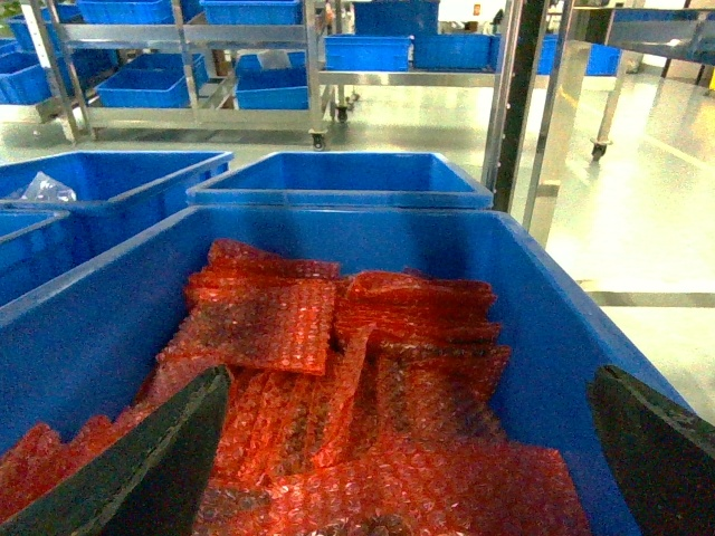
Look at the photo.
Input: How far must I push the gripper forward so the fingertips line up with the full bin @ (x=536, y=290)? (in cm) Format: JSON
Output: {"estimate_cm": 20.8}
Input: Q: lateral offset of the full bin @ (x=536, y=290) from the end effector's fingertips. (in cm) Format: JSON Positive means right.
Output: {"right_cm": 11.5}
